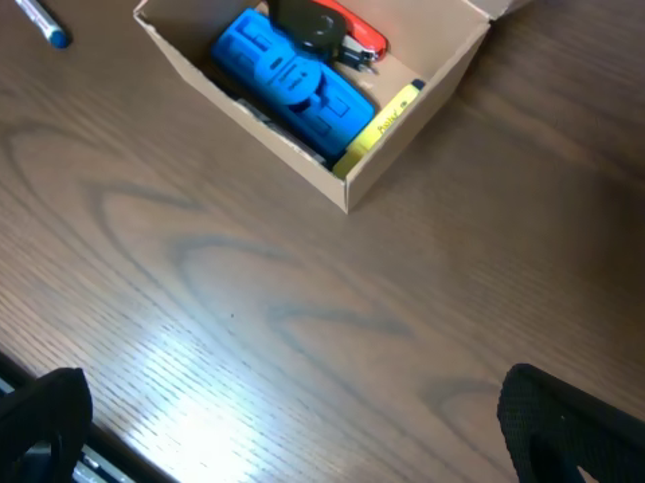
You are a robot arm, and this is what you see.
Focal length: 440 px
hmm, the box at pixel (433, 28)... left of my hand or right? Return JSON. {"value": "right"}
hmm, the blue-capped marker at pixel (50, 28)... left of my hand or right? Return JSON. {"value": "left"}
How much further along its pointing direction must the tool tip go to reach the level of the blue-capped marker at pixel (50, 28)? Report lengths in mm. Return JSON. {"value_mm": 368}
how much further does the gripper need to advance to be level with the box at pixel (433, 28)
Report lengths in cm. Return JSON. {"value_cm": 27.2}
